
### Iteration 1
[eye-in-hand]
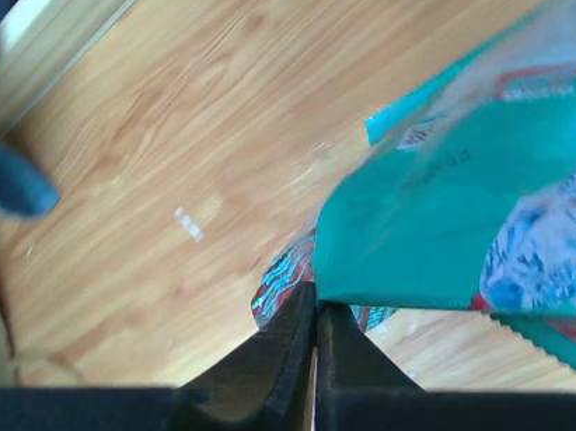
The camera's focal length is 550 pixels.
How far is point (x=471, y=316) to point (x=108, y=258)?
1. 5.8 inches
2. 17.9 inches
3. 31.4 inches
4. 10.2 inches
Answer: 4.
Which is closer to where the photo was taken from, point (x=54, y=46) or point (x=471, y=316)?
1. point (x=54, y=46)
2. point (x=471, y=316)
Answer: 2.
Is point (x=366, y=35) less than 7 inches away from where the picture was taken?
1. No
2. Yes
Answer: 1.

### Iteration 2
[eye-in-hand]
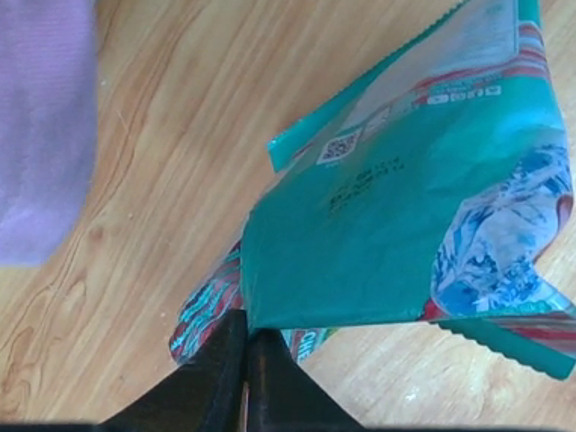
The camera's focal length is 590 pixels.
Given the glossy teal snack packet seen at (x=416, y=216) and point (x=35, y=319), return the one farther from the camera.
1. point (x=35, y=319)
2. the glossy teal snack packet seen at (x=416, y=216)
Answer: 1.
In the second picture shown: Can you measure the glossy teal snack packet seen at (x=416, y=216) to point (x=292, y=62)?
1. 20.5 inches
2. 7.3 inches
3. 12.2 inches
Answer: 2.
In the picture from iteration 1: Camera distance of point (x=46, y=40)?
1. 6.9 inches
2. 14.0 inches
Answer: 2.

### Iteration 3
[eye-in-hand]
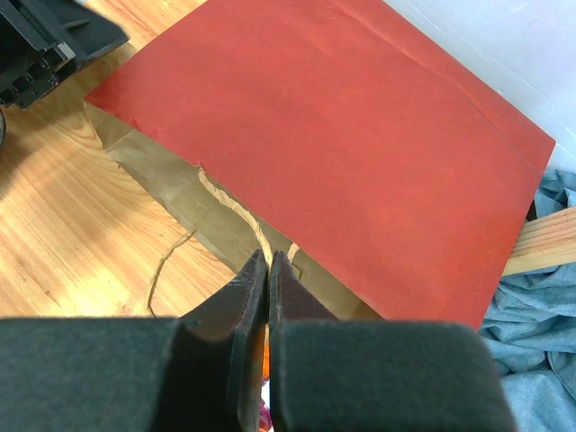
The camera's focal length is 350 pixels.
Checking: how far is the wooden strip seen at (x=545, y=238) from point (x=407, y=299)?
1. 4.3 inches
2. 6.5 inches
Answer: 1.
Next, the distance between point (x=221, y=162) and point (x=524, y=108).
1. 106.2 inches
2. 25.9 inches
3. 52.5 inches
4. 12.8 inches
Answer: 4.
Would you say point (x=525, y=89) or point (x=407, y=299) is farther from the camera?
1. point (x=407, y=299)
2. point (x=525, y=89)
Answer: 2.
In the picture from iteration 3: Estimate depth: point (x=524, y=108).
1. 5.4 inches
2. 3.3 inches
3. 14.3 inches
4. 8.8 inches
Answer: 3.
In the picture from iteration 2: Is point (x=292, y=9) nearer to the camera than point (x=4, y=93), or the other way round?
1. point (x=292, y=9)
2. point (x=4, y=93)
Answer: 2.
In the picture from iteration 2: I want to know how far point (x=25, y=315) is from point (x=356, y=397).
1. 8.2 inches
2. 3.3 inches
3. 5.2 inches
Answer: 1.
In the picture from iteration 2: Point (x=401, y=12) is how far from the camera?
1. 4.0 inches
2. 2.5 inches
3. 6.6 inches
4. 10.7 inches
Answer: 4.
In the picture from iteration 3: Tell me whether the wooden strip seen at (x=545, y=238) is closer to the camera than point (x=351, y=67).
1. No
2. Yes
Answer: 2.
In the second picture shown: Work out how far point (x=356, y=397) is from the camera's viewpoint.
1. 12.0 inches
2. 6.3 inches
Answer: 1.
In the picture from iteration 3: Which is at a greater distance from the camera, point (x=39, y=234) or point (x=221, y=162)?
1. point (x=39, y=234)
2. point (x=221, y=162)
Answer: 1.
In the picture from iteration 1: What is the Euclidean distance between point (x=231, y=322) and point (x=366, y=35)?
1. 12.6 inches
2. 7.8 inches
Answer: 2.
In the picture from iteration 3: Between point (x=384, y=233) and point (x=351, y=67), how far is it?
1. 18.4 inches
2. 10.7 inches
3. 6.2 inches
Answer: 3.
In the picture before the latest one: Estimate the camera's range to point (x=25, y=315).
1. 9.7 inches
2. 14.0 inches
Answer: 2.
